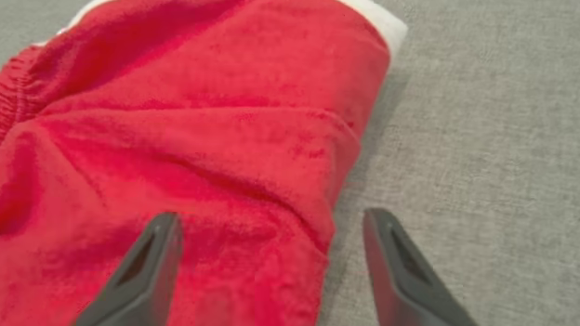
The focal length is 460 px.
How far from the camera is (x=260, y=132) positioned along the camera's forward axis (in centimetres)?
13.0

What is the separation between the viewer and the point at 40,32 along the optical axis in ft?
0.950

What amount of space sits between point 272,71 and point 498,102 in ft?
0.288

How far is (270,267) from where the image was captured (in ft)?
0.403

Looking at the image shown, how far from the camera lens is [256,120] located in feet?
0.429

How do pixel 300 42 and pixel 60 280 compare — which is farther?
pixel 300 42

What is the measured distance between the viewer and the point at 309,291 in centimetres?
12.2

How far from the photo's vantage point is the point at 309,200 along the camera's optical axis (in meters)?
0.123

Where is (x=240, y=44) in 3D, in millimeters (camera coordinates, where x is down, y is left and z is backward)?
(-37, 16, -144)

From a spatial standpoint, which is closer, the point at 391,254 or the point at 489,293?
the point at 391,254

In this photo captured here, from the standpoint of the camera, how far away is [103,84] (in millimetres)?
153

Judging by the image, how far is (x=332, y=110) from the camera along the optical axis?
0.446 ft

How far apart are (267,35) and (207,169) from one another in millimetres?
48

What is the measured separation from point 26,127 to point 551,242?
16.3cm

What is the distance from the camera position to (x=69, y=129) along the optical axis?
14.0 centimetres

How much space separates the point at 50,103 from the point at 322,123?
9.8 cm

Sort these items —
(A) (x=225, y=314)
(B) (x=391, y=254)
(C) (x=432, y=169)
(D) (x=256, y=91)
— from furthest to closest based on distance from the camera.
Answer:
(C) (x=432, y=169), (D) (x=256, y=91), (A) (x=225, y=314), (B) (x=391, y=254)

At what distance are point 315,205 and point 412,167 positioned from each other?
52 mm

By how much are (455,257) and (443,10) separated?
0.424 feet

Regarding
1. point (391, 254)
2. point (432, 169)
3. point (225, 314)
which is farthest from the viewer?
point (432, 169)

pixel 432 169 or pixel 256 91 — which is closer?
pixel 256 91

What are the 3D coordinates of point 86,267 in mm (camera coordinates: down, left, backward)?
(30, 57, -124)

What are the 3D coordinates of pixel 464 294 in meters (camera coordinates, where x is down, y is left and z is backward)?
(0.037, -0.049, -0.130)
